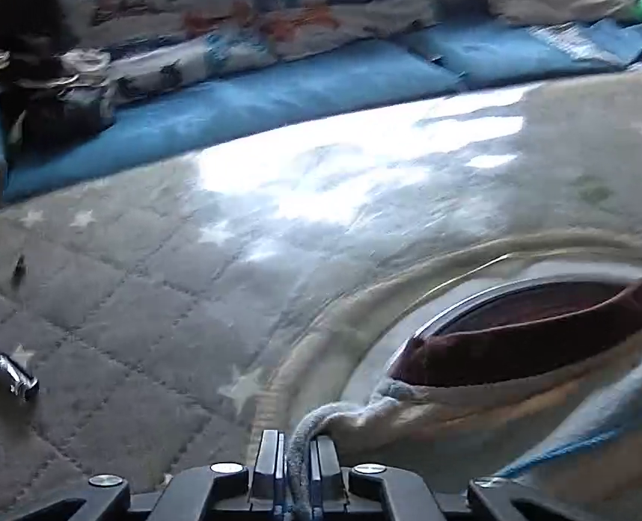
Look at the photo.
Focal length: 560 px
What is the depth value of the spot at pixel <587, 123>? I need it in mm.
Around 413 mm.
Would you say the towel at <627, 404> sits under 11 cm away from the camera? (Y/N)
N.
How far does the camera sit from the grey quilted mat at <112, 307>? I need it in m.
Around 0.296 m.
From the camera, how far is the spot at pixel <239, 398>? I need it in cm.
Around 24.1 cm.
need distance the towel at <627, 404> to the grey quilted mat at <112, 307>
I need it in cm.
Around 26.0 cm.
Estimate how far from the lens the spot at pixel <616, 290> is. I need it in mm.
Around 271 mm.
